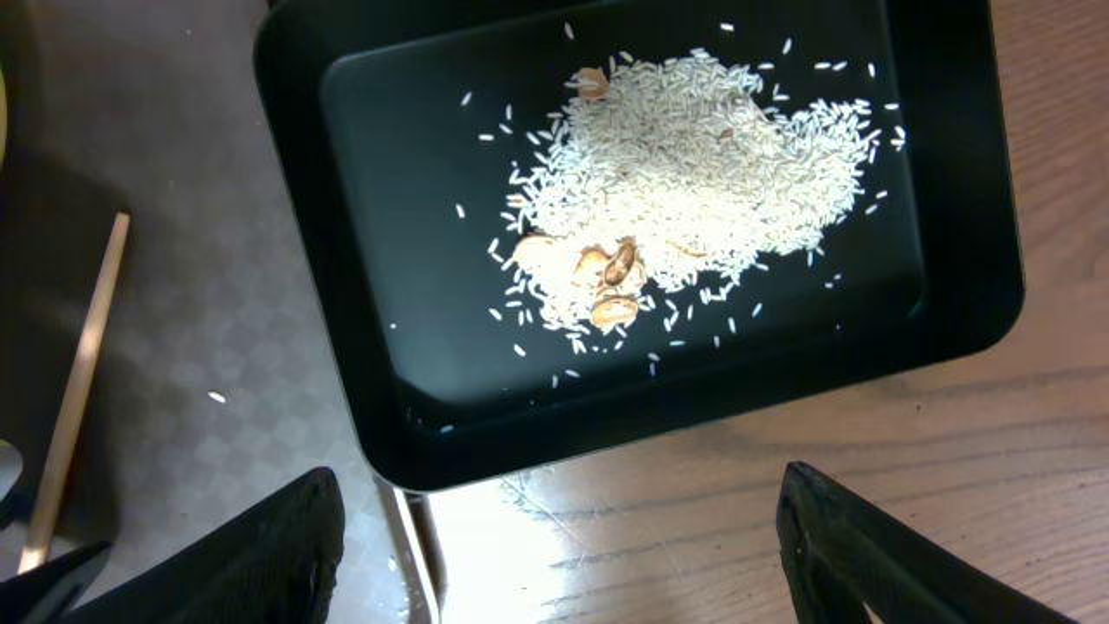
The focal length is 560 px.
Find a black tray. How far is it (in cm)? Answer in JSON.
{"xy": [922, 304], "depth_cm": 26.5}
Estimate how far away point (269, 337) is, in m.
0.242
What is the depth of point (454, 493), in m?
0.258
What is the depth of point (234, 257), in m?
0.237
